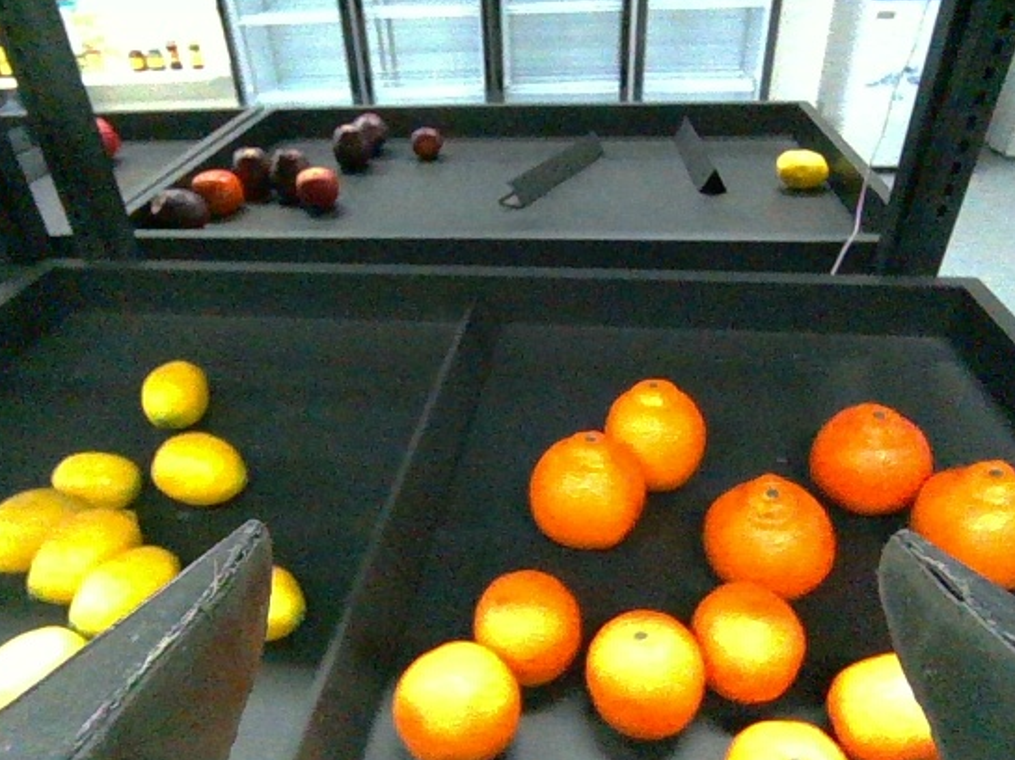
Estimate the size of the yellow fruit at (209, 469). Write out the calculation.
Physical size ≈ 8.3 cm
Opposite edges: (151, 469), (244, 469)
Size in the image = 244 - 151 = 93 px
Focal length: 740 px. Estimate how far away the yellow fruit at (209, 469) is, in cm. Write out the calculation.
Depth = focal length × physical size / size in the image = 740 × 8.3 / 93 = 66.0 cm
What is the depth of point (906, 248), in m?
0.904
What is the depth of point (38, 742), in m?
0.062
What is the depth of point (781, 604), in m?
0.507
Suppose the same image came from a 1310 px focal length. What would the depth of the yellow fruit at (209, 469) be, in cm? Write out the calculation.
Depth = focal length × physical size / size in the image = 1310 × 8.3 / 93 = 116.9 cm
